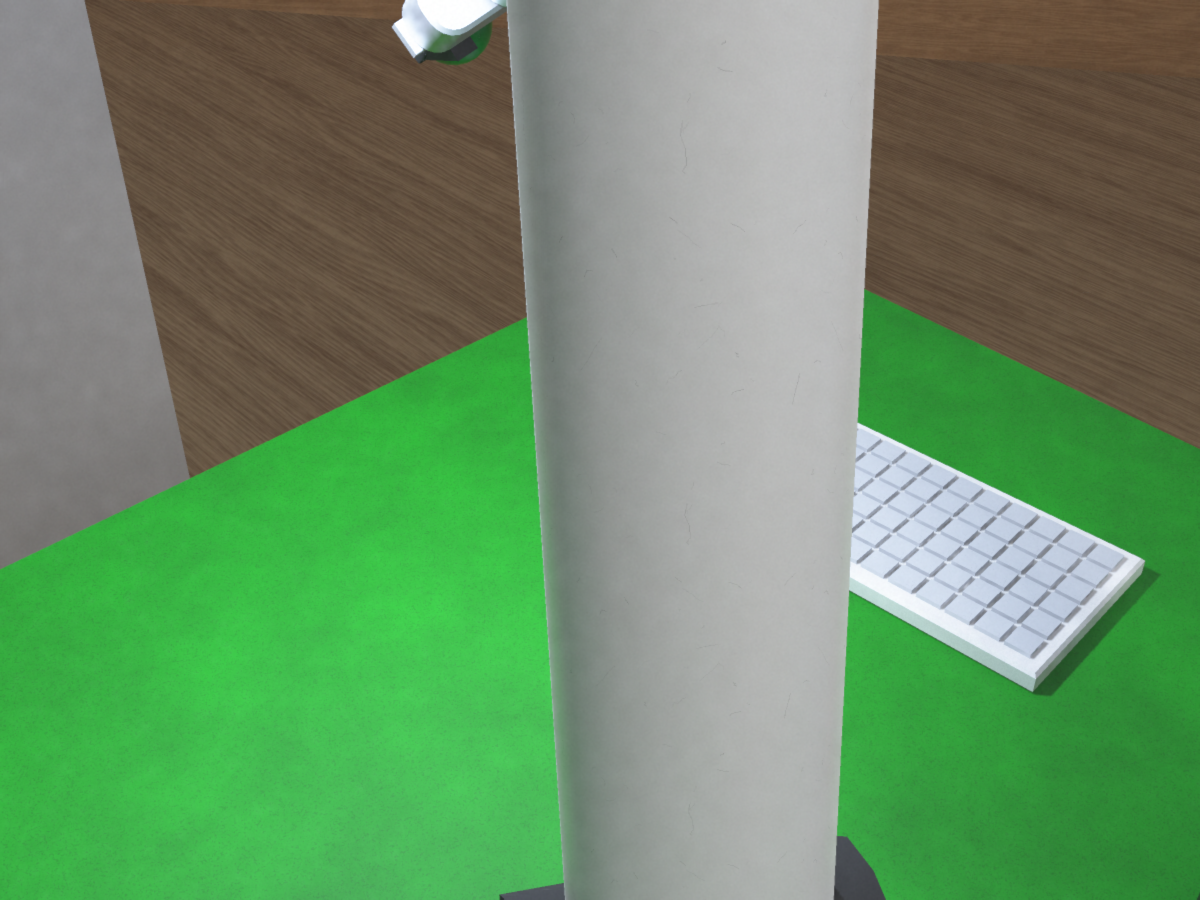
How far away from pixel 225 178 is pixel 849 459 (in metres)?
3.228

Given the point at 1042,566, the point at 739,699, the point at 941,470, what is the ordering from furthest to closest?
the point at 941,470 → the point at 1042,566 → the point at 739,699

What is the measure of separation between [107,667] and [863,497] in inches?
17.99

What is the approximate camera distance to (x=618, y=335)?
29.8 centimetres

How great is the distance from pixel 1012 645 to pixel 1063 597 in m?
0.054

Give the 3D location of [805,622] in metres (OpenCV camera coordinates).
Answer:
(0.048, 0.040, 0.336)

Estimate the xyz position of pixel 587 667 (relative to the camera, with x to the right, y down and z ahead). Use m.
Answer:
(-0.003, 0.052, 0.347)

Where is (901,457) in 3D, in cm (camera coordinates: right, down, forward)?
(19.5, 0.5, 93.1)

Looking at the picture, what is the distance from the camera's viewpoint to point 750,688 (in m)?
0.336

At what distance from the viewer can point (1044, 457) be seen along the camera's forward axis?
954 mm

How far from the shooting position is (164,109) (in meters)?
3.664

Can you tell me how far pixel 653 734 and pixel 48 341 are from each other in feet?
5.794

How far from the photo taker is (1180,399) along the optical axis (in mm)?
2641

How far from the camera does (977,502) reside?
0.890 m

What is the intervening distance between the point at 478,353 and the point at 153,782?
422mm

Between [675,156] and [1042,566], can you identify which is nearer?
[675,156]

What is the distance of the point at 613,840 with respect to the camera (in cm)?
36.6

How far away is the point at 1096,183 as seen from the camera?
3.331 metres

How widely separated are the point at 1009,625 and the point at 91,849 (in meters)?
0.497

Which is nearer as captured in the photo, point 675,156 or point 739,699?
point 675,156

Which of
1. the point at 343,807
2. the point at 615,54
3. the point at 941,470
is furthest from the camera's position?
the point at 941,470

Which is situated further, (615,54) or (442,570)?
(442,570)

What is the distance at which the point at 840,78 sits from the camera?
0.280m
